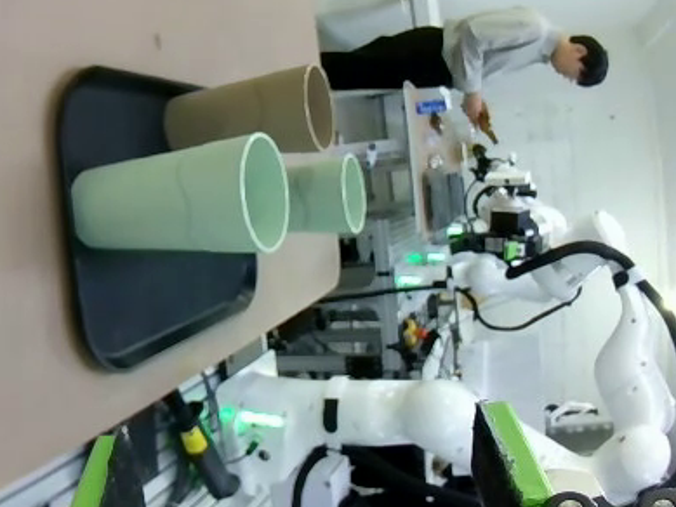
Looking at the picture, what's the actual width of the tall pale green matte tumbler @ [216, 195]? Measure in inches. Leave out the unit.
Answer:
2.8
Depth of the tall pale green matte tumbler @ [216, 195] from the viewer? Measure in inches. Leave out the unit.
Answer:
16.9
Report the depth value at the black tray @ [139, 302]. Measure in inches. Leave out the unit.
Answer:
22.3
